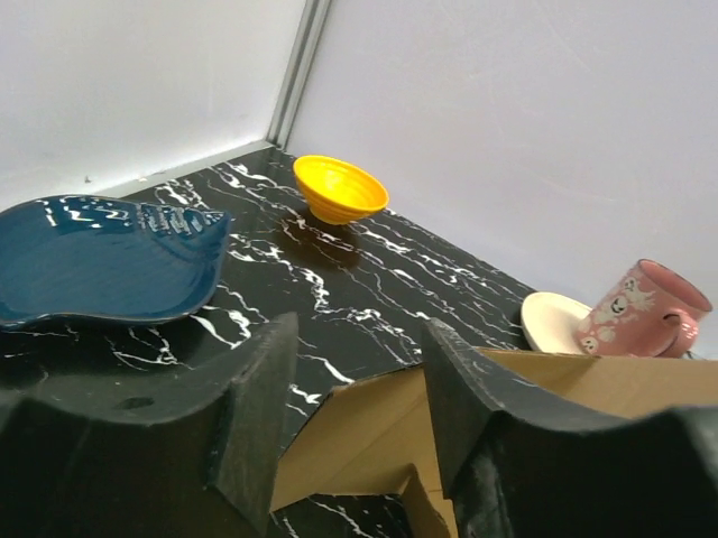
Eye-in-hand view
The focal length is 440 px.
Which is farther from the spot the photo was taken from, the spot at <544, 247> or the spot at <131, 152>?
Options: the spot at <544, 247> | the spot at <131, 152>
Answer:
the spot at <544, 247>
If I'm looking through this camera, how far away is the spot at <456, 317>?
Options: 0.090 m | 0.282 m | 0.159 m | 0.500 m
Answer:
0.500 m
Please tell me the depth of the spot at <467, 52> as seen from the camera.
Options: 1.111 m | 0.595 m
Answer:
0.595 m
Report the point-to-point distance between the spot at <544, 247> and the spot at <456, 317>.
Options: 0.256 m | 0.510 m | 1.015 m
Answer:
0.256 m
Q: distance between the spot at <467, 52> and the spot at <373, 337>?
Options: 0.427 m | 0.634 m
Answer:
0.427 m
